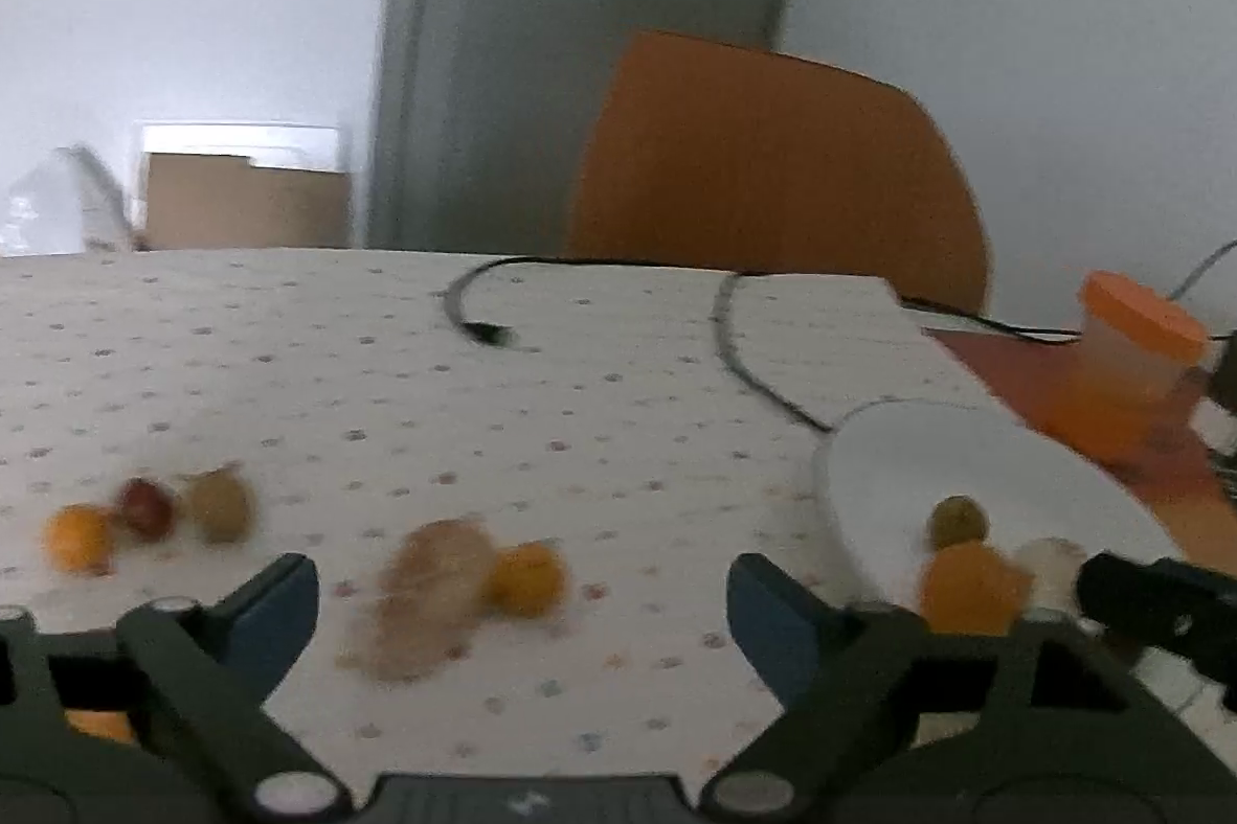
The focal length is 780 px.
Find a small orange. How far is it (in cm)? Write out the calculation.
Location: (532, 577)
Edges: (515, 615), (543, 544)
Size in the image = √((543 - 515)² + (615 - 544)²) = 76 px
Physical size ≈ 2.7 cm
Distance = focal length · physical size / size in the image = 780 · 2.7 / 76 = 27.7 cm
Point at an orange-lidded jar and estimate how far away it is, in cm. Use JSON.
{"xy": [1137, 346], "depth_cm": 38.7}
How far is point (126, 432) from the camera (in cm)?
31.7
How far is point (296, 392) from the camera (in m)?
0.36
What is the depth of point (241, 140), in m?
1.56
